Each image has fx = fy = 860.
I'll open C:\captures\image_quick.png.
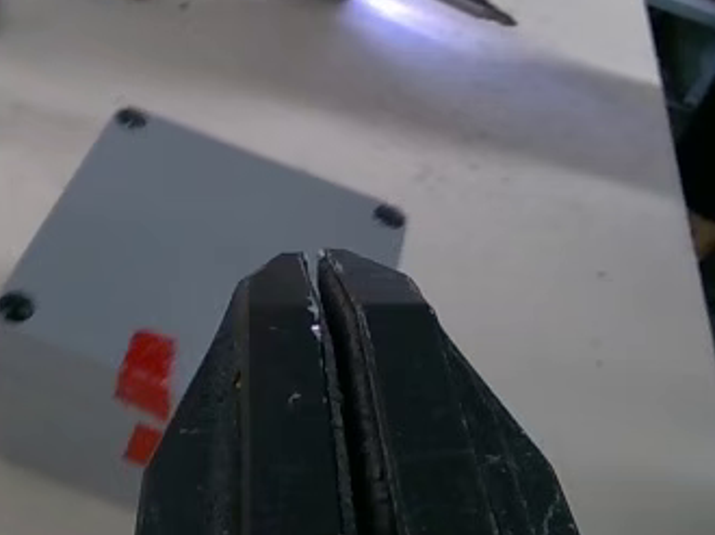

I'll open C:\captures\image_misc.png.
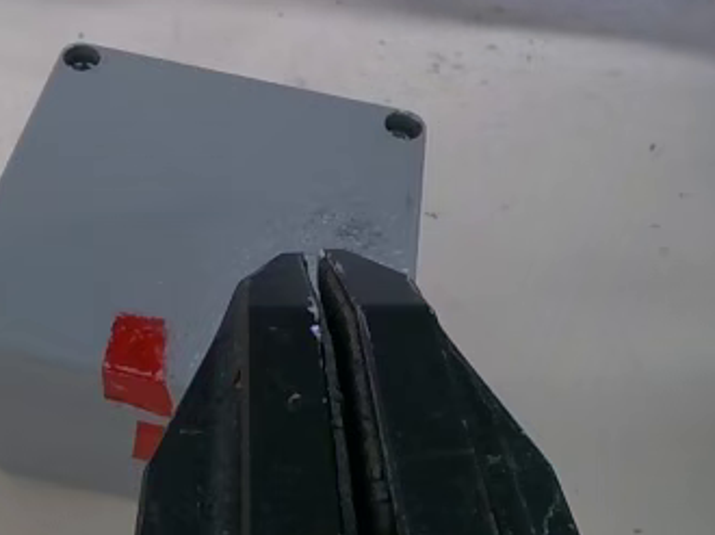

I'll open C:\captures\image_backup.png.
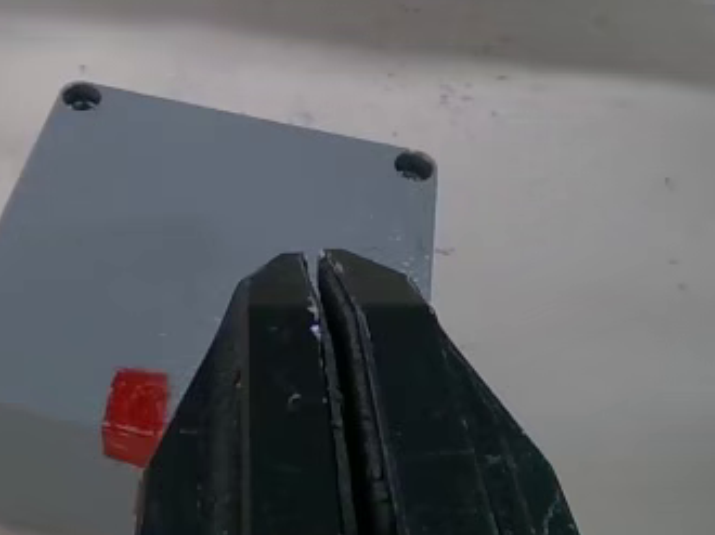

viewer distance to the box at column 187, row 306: 0.140 m.
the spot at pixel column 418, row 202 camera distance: 0.158 m.
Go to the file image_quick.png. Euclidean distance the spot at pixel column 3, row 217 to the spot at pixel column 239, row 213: 0.086 m.
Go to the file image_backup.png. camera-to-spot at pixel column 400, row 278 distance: 0.085 m.
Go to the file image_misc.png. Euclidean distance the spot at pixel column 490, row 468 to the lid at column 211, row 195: 0.099 m.
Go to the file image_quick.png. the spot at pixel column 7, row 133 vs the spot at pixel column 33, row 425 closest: The spot at pixel column 33, row 425.
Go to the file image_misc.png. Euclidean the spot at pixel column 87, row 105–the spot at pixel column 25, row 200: 0.026 m.
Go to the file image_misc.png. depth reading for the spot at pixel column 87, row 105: 0.160 m.
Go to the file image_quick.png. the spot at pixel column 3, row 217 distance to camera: 0.236 m.
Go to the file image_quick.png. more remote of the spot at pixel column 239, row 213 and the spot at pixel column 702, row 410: The spot at pixel column 702, row 410.
